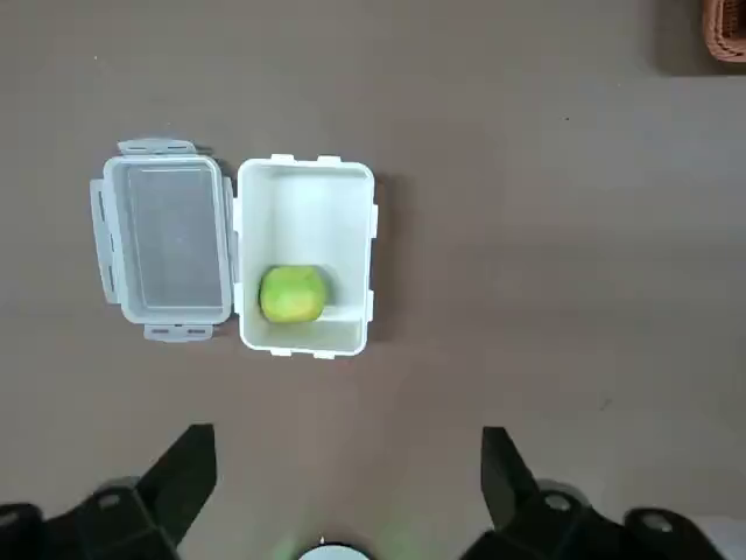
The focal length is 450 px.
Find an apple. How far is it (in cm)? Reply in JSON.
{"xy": [291, 293], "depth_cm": 53.8}
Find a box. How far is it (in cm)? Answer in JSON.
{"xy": [307, 197], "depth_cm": 59.1}
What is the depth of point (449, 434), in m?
0.659
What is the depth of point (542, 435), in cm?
65.4
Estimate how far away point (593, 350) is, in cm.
62.3
